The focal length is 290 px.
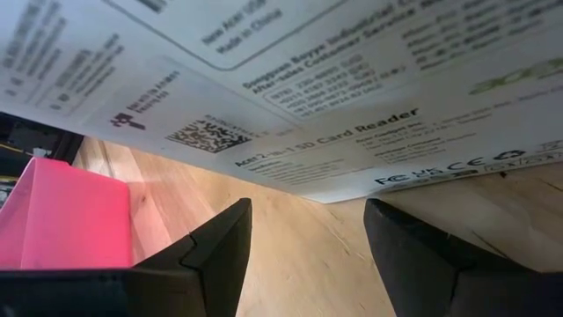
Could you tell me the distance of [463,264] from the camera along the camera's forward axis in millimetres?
60

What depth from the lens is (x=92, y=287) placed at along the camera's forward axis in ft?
0.115

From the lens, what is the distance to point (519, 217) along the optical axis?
80 mm

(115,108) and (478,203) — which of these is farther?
(478,203)

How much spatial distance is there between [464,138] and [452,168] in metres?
0.021

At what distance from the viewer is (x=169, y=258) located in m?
0.062

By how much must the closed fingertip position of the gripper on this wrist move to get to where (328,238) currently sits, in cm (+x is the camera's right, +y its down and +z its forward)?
(0.8, 1.2, 0.7)

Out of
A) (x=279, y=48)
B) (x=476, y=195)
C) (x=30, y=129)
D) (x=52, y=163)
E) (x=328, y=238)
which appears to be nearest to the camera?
(x=279, y=48)

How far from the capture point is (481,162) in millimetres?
77

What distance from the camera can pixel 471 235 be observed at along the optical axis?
8.6cm

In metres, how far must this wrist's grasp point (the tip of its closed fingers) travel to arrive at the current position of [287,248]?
0.029

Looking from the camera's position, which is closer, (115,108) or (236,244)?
(115,108)

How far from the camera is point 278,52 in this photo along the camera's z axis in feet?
0.121

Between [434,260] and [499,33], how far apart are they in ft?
0.167

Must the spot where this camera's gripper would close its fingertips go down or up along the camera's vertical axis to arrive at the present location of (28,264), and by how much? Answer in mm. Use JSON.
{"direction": "down", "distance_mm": 44}

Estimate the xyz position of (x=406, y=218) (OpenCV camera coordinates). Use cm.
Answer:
(3.7, 1.7, 8.5)

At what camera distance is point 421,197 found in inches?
3.82

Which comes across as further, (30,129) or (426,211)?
(30,129)

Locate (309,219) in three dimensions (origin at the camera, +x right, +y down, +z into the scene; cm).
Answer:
(1.1, 2.5, 12.4)

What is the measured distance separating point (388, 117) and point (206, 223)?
0.057 m

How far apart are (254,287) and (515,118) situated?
12.2cm

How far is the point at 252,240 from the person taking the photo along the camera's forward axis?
14.3cm

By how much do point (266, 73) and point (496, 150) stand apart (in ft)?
0.203

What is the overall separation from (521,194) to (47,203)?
26.0 centimetres

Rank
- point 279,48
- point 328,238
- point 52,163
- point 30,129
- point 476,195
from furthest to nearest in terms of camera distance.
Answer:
point 30,129, point 52,163, point 328,238, point 476,195, point 279,48

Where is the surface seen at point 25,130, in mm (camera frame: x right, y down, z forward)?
(-306, -37, 335)

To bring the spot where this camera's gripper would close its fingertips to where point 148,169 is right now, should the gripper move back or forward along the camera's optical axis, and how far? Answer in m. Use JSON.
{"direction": "forward", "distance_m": 0.123}
